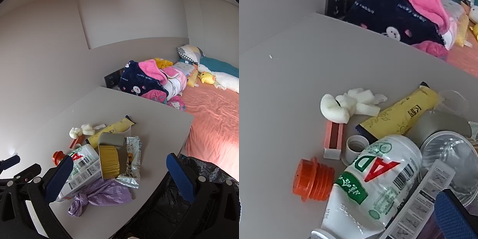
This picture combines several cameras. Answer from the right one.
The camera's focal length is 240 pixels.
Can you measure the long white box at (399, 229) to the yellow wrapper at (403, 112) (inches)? In the real scene, the long white box at (399, 229) and the yellow wrapper at (403, 112) are separated by 6.2in, point to point.
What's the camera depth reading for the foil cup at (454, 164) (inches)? The depth of the foil cup at (454, 164) is 9.0in.
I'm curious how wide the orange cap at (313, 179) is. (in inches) To grasp the orange cap at (313, 179), the gripper must open about 1.4in.
